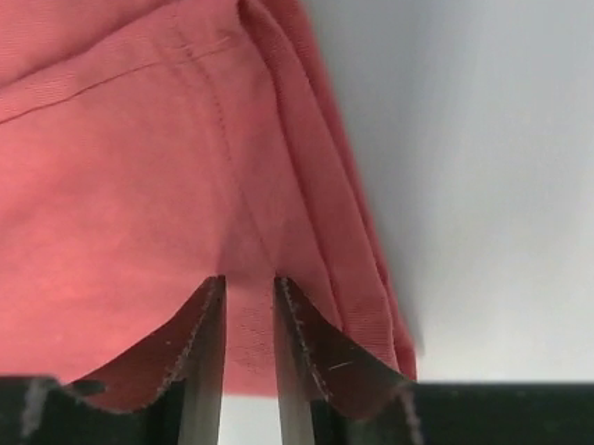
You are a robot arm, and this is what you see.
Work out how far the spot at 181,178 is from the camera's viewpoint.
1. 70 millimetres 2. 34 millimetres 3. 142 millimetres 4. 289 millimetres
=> 3.
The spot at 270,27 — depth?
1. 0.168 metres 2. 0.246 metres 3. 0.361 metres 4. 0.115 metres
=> 4.
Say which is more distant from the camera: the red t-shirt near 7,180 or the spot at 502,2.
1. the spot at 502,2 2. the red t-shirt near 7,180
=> 2.
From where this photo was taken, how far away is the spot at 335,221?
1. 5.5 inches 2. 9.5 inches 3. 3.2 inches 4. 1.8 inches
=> 1.
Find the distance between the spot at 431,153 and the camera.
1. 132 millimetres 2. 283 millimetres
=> 1.
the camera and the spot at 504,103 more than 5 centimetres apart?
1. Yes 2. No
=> 1.
